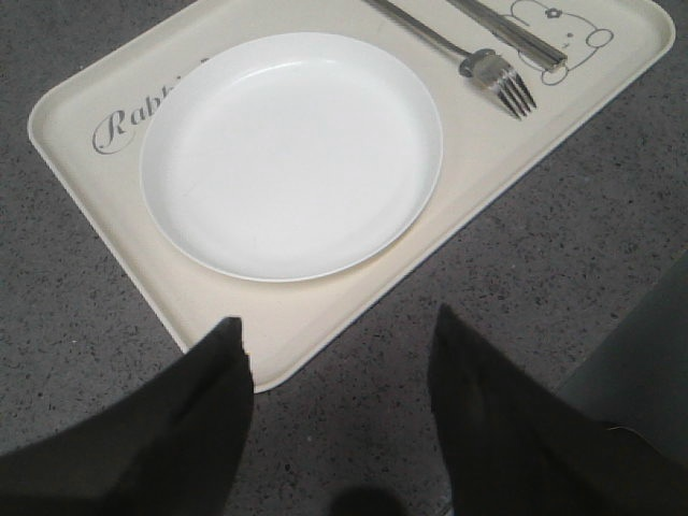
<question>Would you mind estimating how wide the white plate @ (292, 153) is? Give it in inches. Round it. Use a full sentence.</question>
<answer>The white plate @ (292, 153) is approximately 7 inches in width.</answer>
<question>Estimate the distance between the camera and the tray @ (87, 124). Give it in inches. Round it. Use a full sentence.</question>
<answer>In camera coordinates, the tray @ (87, 124) has a depth of 15 inches.</answer>
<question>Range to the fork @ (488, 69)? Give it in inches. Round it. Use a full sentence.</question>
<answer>In this image, the depth of the fork @ (488, 69) is roughly 13 inches.</answer>
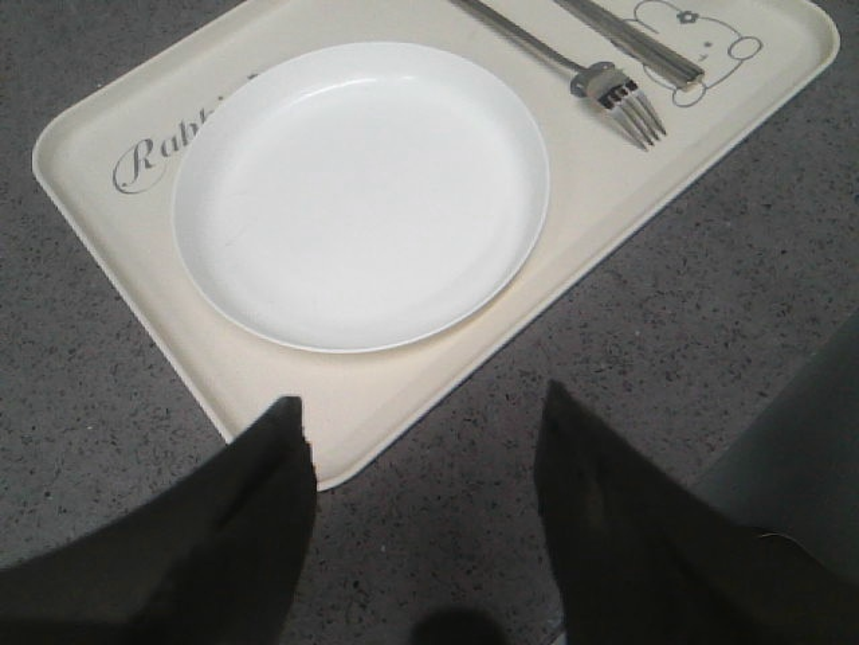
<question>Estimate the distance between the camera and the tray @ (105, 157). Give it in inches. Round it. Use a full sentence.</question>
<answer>In camera coordinates, the tray @ (105, 157) has a depth of 14 inches.</answer>
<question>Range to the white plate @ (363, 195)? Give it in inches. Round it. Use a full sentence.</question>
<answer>In this image, the depth of the white plate @ (363, 195) is roughly 13 inches.</answer>
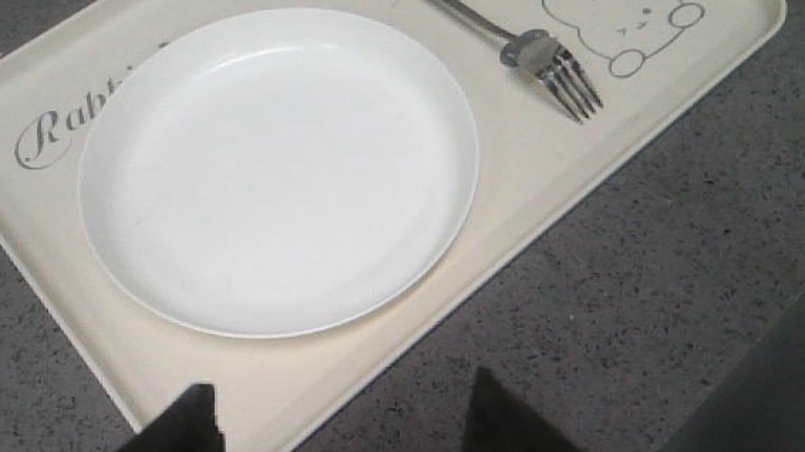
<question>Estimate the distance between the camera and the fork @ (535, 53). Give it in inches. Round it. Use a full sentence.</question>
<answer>In camera coordinates, the fork @ (535, 53) has a depth of 14 inches.</answer>
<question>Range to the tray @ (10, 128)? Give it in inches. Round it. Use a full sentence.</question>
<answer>In this image, the depth of the tray @ (10, 128) is roughly 15 inches.</answer>
